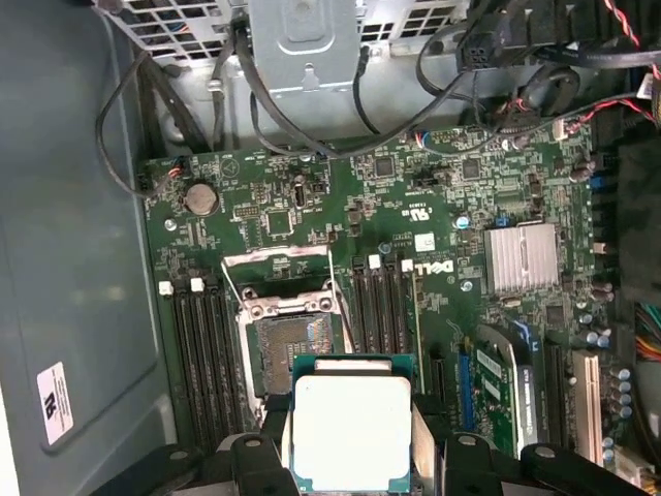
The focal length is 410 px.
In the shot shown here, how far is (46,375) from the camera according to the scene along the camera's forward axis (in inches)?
6.62

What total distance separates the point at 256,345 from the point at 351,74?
18.5 cm

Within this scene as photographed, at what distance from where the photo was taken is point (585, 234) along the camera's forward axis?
0.926 feet

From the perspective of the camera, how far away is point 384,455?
0.14 metres

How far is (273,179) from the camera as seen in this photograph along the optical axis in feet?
0.90

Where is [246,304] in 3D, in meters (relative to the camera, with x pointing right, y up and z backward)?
(-0.055, -0.034, -0.268)

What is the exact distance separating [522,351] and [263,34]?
20.7 centimetres

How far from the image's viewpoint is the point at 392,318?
28.1 centimetres

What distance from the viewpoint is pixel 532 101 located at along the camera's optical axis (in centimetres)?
27.3

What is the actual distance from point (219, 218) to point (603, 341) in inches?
10.94

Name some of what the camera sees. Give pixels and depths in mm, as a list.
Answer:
- socket [291, 346]: 281 mm
- finned silver heatsink [521, 258]: 272 mm
- pale square [351, 428]: 144 mm

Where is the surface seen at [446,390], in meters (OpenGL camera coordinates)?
(0.083, -0.098, -0.290)

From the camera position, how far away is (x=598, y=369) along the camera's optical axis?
11.23 inches

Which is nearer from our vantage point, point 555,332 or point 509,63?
point 509,63

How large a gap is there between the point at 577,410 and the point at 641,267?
0.11 metres

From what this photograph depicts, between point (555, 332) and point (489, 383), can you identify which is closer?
point (489, 383)

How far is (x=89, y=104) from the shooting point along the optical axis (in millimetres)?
223

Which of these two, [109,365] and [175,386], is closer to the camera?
[109,365]
